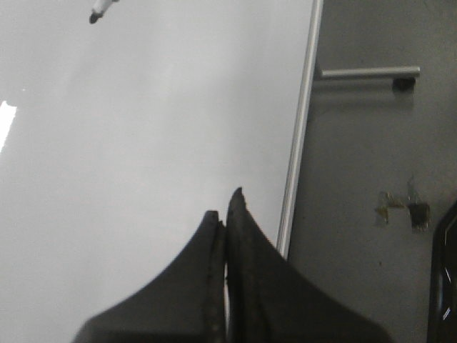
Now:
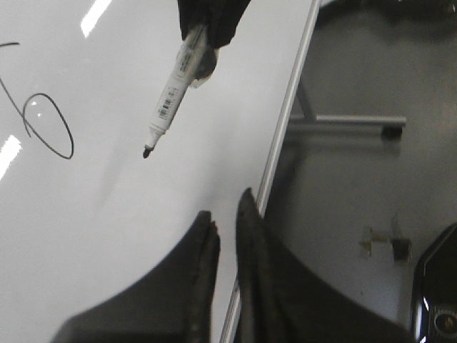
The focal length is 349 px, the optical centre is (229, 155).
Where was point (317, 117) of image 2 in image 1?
[323, 72]
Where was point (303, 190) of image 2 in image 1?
[313, 154]
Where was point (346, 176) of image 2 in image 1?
[357, 137]
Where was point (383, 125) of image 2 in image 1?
[394, 77]
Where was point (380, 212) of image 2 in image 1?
[395, 172]
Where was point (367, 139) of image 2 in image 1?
[378, 95]
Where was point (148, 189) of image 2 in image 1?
[163, 219]
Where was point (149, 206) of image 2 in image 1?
[167, 240]
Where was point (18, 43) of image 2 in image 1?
out of view
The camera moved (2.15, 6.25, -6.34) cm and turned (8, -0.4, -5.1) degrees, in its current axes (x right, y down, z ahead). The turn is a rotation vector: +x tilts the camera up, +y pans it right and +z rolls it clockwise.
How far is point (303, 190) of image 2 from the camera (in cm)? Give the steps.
Same point in image 1: (313, 154)
Lens distortion: small
Without the rotation = (313, 154) rotated by (-8, 0.4, 5.1) degrees = (314, 211)
Disparity in y = 211 − 190 = 21 px
Pixels from centre = 211 − 155 = 56 px
Depth = (focal length × move down − pixels from centre × move ahead) ÷ disparity = (349 × 6.25 − 56 × (-6.34)) ÷ 21 = (2181.25 − (-355.04)) ÷ 21 = 2536.29 ÷ 21 = 120.8 cm
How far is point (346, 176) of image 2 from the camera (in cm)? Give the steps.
Same point in image 1: (357, 137)
Lens distortion: small
Without the rotation = (357, 137) rotated by (-8, 0.4, 5.1) degrees = (359, 197)
Disparity in y = 197 − 176 = 21 px
Pixels from centre = 197 − 155 = 42 px
Depth = (focal length × move down − pixels from centre × move ahead) ÷ disparity = (349 × 6.25 − 42 × (-6.34)) ÷ 21 = (2181.25 − (-266.28)) ÷ 21 = 2447.53 ÷ 21 = 116.5 cm
